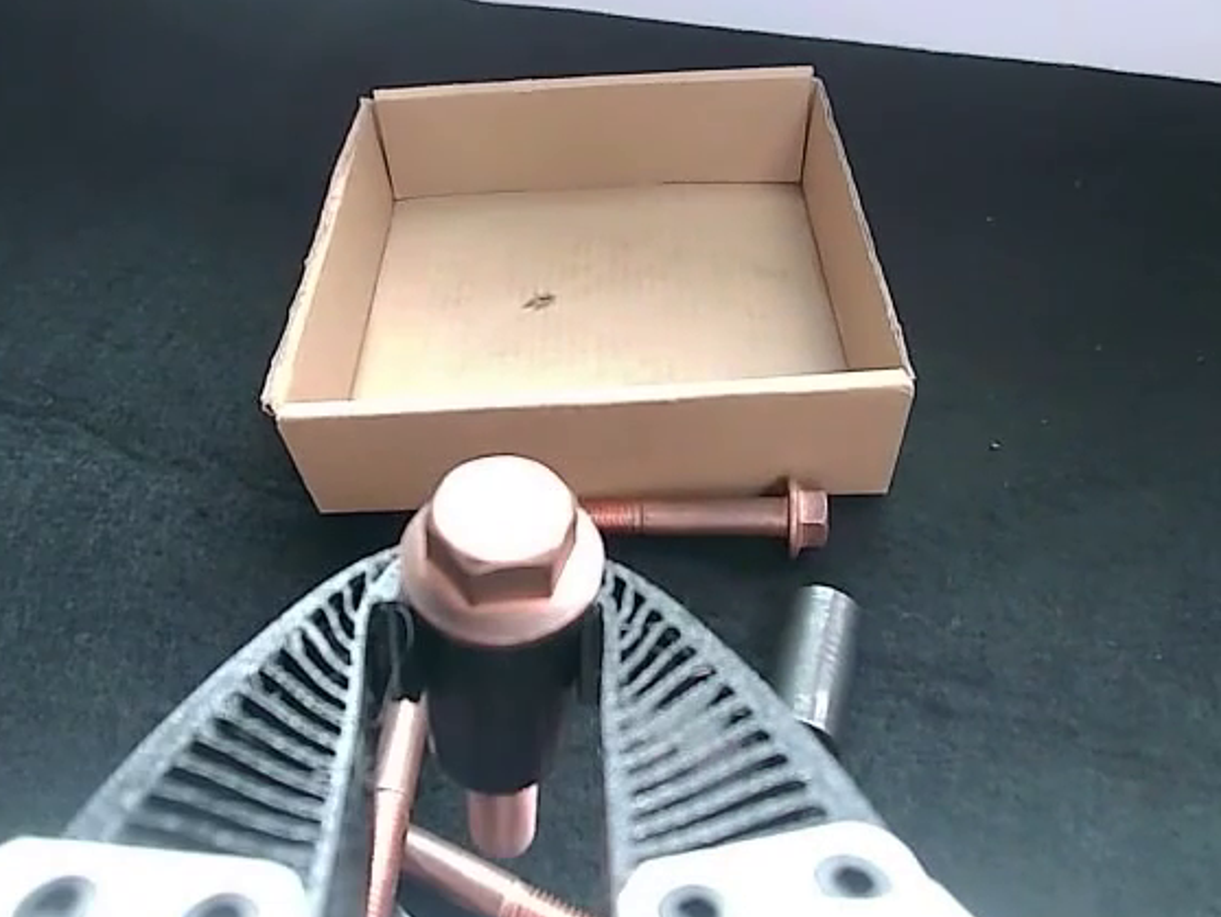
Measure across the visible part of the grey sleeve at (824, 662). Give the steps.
True size ≈ 1.6 cm
Endpoints: (779, 652), (851, 668)
Apparent size = √((851 − 779)² + (668 − 652)²) = 74 px
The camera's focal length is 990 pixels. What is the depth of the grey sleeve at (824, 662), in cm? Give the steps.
Distance = focal length × true size ÷ apparent size = 990 × 1.6 ÷ 74 = 21.4 cm
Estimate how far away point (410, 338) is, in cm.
31.7
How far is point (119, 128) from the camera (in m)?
0.432
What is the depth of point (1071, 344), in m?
0.296
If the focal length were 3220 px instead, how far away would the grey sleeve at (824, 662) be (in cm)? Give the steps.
Distance = focal length × true size ÷ apparent size = 3220 × 1.6 ÷ 74 = 69.6 cm
